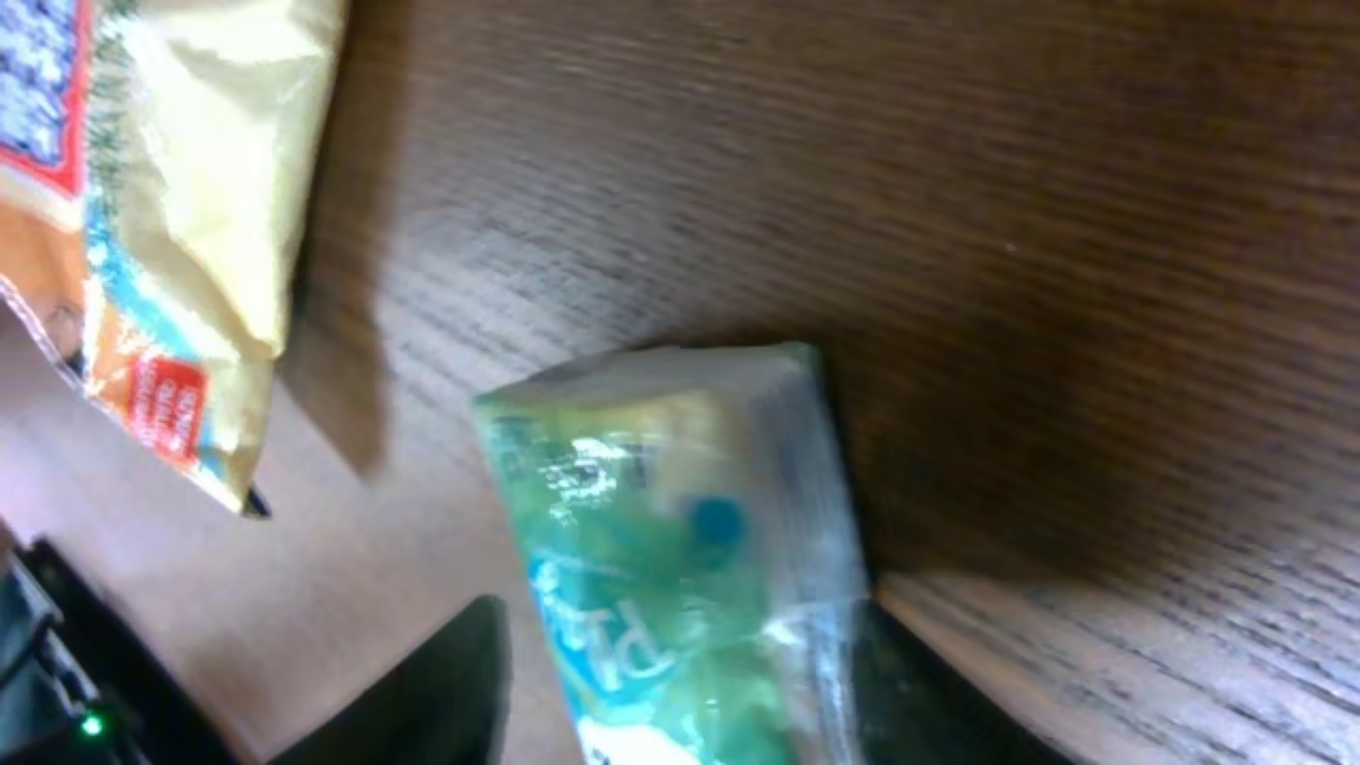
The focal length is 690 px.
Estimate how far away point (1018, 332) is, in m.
0.083
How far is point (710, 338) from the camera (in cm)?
10.9
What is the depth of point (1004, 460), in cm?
8.9
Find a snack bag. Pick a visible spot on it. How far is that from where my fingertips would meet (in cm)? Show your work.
Where the fingertips would meet: at (672, 633), depth ≈ 9.5 cm
Snack bag: at (664, 447), depth ≈ 8.1 cm
Ahead = object depth - fingertip depth = 8.1 - 9.5 = -1.4 cm
Right of the fingertips ≈ -0.1 cm
Down from the fingertips ≈ -2.7 cm
Straight-line distance = √(ahead² + right² + down²) = √((-1.4)² + (-0.1)² + (-2.7)²) = 3.0 cm
